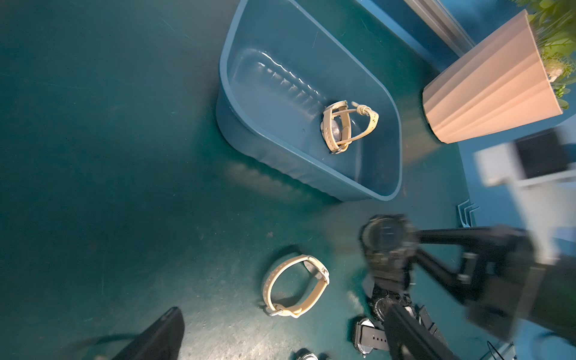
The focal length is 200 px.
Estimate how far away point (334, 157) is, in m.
0.29
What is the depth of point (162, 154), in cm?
18.0
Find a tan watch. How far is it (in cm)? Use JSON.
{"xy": [313, 264], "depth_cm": 21.5}
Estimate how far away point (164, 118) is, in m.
0.19
